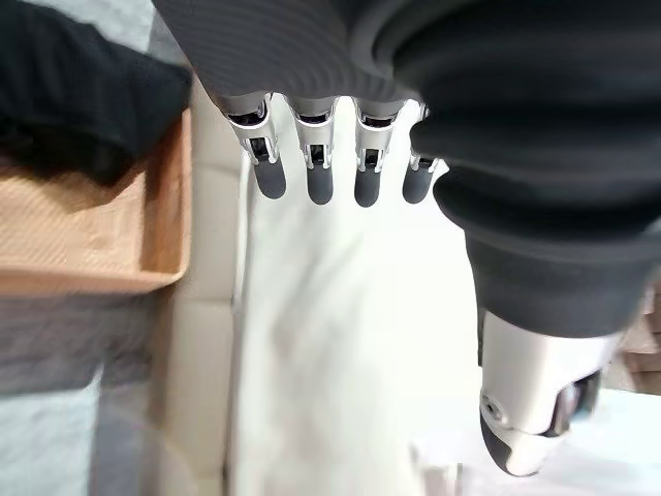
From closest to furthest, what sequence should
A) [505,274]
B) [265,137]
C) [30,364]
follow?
[505,274] < [265,137] < [30,364]

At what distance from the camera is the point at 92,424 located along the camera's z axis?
50.0 centimetres

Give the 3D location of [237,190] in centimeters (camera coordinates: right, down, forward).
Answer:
(-15.6, -12.0, 49.9)

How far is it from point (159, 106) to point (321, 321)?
0.362m

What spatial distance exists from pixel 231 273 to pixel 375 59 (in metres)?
0.434

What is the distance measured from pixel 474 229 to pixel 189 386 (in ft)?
1.433

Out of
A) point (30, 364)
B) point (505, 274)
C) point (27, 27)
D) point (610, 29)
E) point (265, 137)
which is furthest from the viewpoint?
point (30, 364)

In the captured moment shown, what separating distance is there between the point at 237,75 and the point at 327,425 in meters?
0.368

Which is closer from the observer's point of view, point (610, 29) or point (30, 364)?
point (610, 29)

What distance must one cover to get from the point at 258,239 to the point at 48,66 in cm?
29.9

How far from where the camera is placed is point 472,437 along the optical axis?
14.07 inches

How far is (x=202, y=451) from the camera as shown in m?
0.397

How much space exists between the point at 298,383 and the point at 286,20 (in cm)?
38.2

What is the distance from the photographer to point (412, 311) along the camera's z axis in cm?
41.5

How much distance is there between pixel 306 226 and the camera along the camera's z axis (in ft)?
1.447

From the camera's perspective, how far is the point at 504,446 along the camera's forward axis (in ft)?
0.264

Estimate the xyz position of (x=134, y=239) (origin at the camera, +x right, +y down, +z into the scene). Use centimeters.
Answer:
(-30.5, -4.3, 48.4)

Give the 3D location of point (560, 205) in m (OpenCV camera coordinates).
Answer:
(0.034, -0.010, 0.050)

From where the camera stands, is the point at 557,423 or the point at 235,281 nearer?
the point at 557,423

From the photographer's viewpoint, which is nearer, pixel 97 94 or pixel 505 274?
pixel 505 274

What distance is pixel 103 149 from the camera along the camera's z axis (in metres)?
0.407

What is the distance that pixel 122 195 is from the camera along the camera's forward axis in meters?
0.486

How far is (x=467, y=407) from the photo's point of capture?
37.1 centimetres
